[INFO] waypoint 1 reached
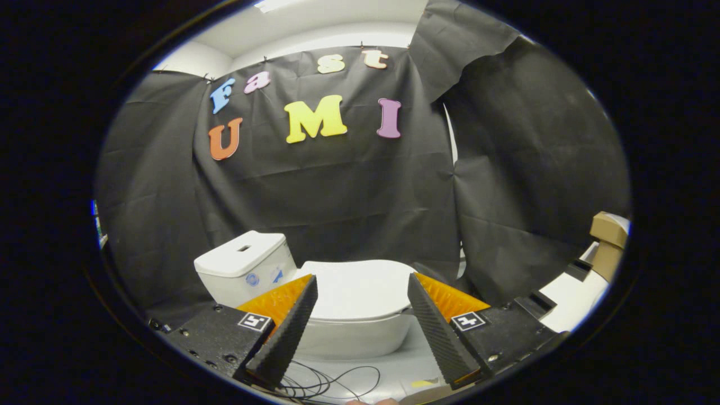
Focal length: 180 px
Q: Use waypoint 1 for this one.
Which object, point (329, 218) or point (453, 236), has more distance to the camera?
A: Point (329, 218) is further.
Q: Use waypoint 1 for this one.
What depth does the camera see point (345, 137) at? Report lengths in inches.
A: 43.6 inches.
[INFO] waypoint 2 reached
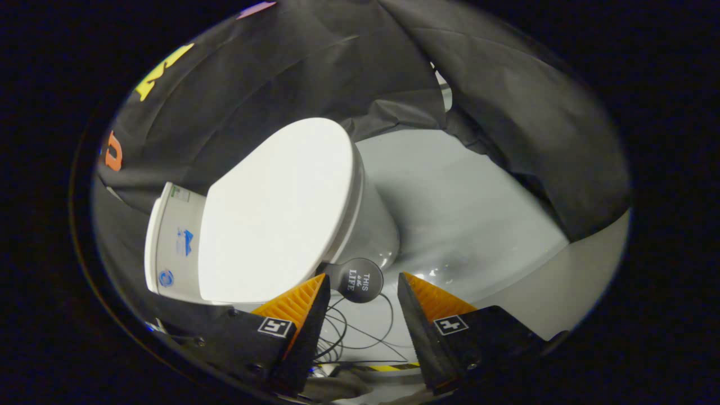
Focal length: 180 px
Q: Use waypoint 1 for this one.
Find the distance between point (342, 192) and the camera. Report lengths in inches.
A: Depth: 47.0 inches.
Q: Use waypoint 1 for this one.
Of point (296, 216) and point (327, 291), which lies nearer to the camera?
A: That would be point (327, 291).
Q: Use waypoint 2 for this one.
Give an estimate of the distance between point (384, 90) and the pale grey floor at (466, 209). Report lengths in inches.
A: Estimated: 26.9 inches.
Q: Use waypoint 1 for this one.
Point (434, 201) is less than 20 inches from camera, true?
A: No.
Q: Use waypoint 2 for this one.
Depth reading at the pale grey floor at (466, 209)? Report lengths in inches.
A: Close to 18.5 inches.
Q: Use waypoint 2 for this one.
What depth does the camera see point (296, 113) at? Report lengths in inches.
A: I'd estimate 29.7 inches.
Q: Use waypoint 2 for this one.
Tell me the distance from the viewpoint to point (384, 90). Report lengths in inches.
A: Around 26.4 inches.
